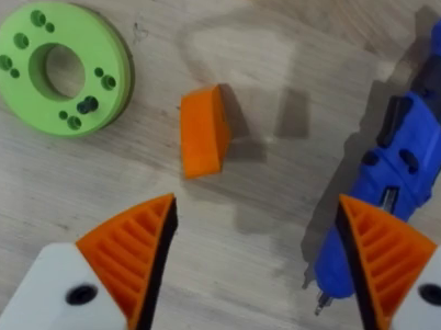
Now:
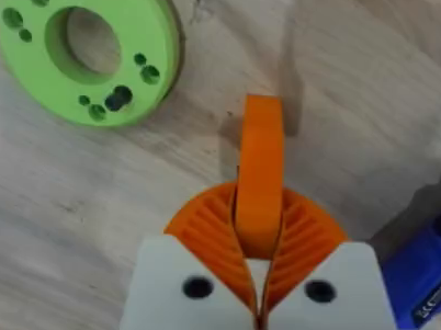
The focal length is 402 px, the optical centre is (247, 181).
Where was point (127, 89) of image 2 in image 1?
[94, 98]
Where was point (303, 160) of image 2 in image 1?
[245, 135]
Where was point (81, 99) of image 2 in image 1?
[61, 114]
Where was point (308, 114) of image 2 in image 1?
[238, 94]
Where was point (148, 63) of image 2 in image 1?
[105, 73]
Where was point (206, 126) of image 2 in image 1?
[162, 123]
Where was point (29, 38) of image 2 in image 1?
[17, 75]
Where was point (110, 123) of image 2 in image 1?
[85, 129]
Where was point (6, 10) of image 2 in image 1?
out of view
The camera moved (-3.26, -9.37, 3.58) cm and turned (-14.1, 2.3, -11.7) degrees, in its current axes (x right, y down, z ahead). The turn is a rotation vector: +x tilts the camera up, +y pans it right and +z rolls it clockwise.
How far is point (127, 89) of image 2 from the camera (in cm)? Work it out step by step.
Same point in image 1: (94, 98)
Lens distortion: small
Corrected for the turn = (94, 98) rotated by (14.1, -2.3, 11.7) degrees = (92, -51)
Disparity in y = -51 − 89 = -140 px
Pixels from centre = -51 − 181 = -232 px
Depth = (focal length × move down − pixels from centre × move ahead) ÷ disparity = (402 × (-9.37) − (-232) × 3.58) ÷ (-140) = (-3766.74 − (-830.56)) ÷ (-140) = -2936.18 ÷ (-140) = 21.0 cm
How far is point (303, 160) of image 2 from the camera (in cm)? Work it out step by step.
Same point in image 1: (245, 135)
Lens distortion: small
Corrected for the turn = (245, 135) rotated by (14.1, -2.3, 11.7) degrees = (249, 29)
Disparity in y = 29 − 160 = -131 px
Pixels from centre = 29 − 181 = -152 px
Depth = (focal length × move down − pixels from centre × move ahead) ÷ disparity = (402 × (-9.37) − (-152) × 3.58) ÷ (-131) = (-3766.74 − (-544.16)) ÷ (-131) = -3222.58 ÷ (-131) = 24.6 cm
